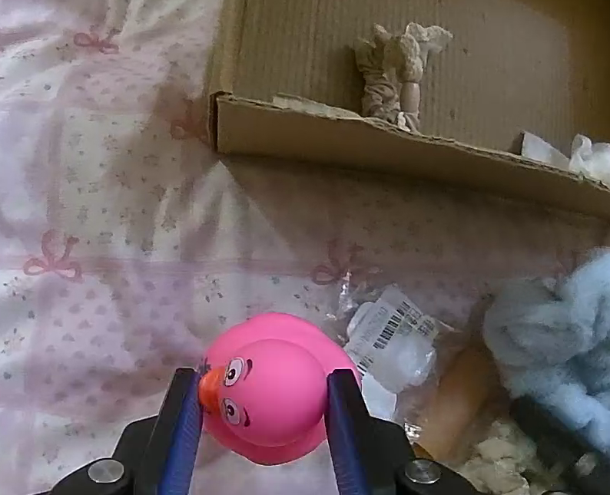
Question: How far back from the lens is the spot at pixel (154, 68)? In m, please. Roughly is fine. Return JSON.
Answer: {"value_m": 0.20}

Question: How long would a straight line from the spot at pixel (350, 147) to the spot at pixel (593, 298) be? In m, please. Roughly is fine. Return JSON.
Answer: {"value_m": 0.10}

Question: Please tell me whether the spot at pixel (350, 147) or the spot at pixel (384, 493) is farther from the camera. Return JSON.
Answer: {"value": "spot at pixel (350, 147)"}

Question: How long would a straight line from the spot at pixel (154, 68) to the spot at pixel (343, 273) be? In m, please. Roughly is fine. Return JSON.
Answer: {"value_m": 0.13}

